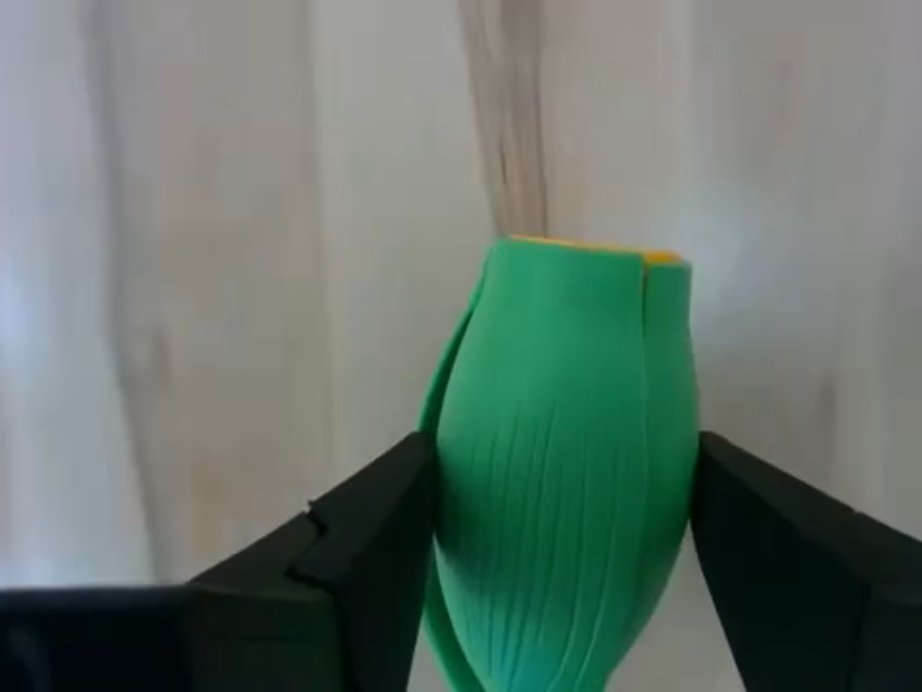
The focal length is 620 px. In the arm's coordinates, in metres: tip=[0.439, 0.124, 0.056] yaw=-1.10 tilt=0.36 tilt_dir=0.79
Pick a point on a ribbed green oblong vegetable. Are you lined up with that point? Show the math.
Ribbed green oblong vegetable: pixel (559, 462)
Where the gripper would land: (560, 461)
Gap right in the picture ≈ 0.000 m
Gap up in the picture ≈ 0.002 m
Picture right, in the arm's axes = (cos(yaw), sin(yaw)) = (cos(-1.10), sin(-1.10)) = (0.454, -0.891)
Picture up, in the arm's axes = (-sin(yaw), cos(yaw)) = (0.891, 0.454)
Move = gap right * picture right + gap up * picture up = 0.000 * (0.454, -0.891) + 0.002 * (0.891, 0.454) = (0.002, 0.001) m
Target = tip + move = (0.439, 0.124) + (0.002, 0.001) = (0.441, 0.125) m
Distance to move = sqrt(0.002^2 + 0.001^2) = 0.002 m
Lined up (within 0.02 m)? 0.002 < 0.02, so yes
